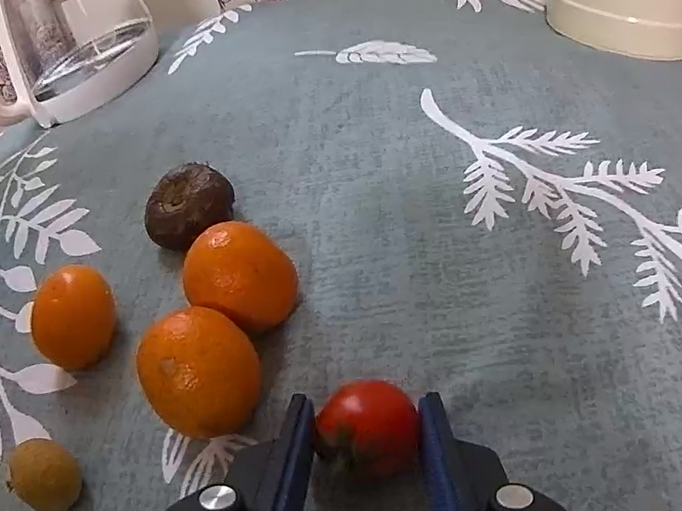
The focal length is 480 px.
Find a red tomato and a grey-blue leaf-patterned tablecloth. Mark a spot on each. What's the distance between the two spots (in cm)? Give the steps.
Red tomato: pixel (367, 428), depth ~ 10.8 cm
Grey-blue leaf-patterned tablecloth: pixel (524, 271), depth ~ 15.9 cm
Difference across the image ~ 6.7 cm
Depth difference = 15.9 - 10.8 = 5.1 cm
Distance = sqrt(difference across the image**2 + depth difference**2) = sqrt(6.7**2 + 5.1**2) = 8.4 cm
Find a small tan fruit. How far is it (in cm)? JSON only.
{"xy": [44, 475], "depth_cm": 11.8}
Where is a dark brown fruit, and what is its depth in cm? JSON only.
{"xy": [187, 215], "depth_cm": 19.0}
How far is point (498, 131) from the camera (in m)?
0.213
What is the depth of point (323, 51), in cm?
31.4
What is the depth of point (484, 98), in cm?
23.4
